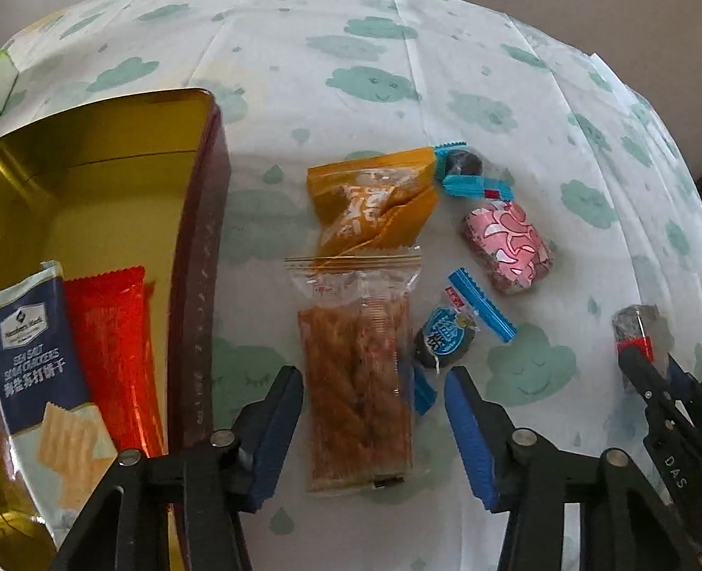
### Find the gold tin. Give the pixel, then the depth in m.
(108,181), 0.152 metres

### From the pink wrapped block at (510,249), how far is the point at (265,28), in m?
0.267 metres.

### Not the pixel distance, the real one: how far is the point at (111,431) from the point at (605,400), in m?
0.273 metres.

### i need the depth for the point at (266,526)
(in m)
0.116 metres.

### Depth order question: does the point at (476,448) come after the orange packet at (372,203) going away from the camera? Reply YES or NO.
NO.

